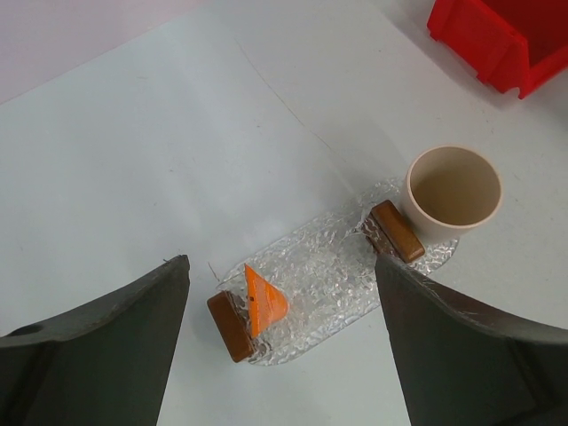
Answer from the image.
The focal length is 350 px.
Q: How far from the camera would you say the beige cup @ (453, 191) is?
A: From where the picture was taken, the beige cup @ (453, 191) is about 343 millimeters away.
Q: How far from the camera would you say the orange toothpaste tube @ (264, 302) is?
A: From where the picture was taken, the orange toothpaste tube @ (264, 302) is about 238 millimeters away.
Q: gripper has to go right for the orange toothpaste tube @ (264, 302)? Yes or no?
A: no
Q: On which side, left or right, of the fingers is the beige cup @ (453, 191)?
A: Horizontally, the beige cup @ (453, 191) is offset from the gripper to the right.
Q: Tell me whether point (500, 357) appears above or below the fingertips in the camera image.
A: Point (500, 357) appears below the fingertips in the camera image.
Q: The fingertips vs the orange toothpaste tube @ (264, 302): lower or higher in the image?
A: In the image, the fingertips appear higher than the orange toothpaste tube @ (264, 302).
